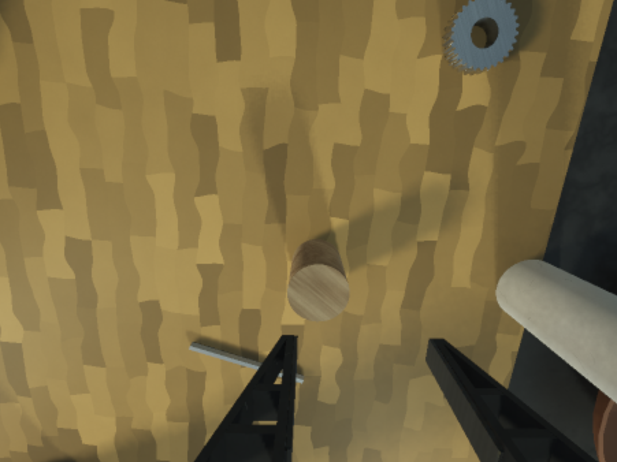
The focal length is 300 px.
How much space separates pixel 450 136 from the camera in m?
0.18

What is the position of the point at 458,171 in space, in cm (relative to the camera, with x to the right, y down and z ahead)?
(9.1, -3.6, 18.3)

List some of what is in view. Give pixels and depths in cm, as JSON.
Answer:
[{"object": "gear", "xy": [493, 28], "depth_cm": 15.7}, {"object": "cylinder", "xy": [318, 282], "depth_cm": 15.3}]

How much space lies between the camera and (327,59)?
0.17 metres

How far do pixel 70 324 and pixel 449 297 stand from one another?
0.26 m

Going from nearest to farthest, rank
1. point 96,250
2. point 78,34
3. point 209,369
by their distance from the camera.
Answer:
point 78,34 < point 96,250 < point 209,369

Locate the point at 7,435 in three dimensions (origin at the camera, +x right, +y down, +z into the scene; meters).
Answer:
(-0.229, 0.156, 0.235)

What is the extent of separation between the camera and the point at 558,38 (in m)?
0.17

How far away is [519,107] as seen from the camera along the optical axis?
17.4 centimetres

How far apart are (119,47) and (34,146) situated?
0.08m

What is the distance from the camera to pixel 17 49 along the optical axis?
0.17 metres

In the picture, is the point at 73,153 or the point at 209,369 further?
the point at 209,369

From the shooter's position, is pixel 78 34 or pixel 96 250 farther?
pixel 96 250

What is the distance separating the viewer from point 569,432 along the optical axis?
0.23m

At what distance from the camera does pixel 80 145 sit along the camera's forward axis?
181 millimetres

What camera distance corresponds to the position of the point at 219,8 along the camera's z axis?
163 mm

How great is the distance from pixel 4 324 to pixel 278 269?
19.2 centimetres

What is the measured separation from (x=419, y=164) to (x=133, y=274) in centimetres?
19.4
